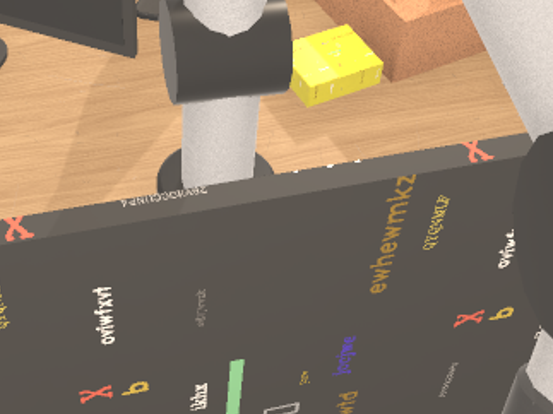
Of the spot at (146, 385) and the box at (332, 65), nearest the camera position is the spot at (146, 385).
Measured from the camera, the farther of the spot at (252, 279) and the spot at (487, 72) is the spot at (487, 72).
From the camera's viewpoint, the farther of the spot at (536, 59) and the spot at (160, 182) is the spot at (160, 182).
The distance between the lens and the spot at (52, 11) is eighty-eight centimetres.
The spot at (350, 380) appears at a camera distance of eighty-four centimetres.
Measured point to point, the box at (332, 65) and the spot at (146, 385) are forty-one centimetres apart.
